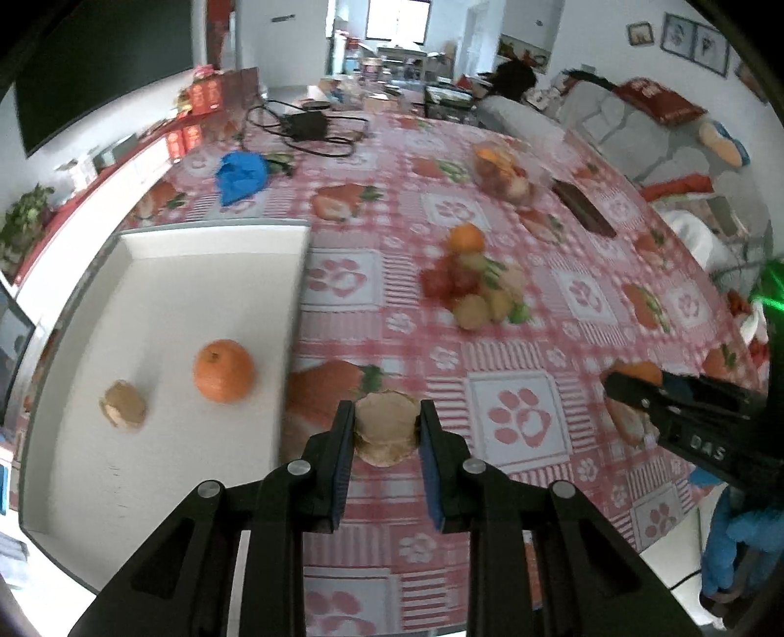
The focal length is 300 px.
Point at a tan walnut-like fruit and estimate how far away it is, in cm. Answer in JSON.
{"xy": [386, 429], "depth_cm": 10.4}
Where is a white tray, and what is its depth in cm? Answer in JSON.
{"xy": [162, 274], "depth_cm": 21.8}
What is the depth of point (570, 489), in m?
0.06
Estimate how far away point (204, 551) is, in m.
0.04
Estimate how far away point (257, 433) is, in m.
0.16
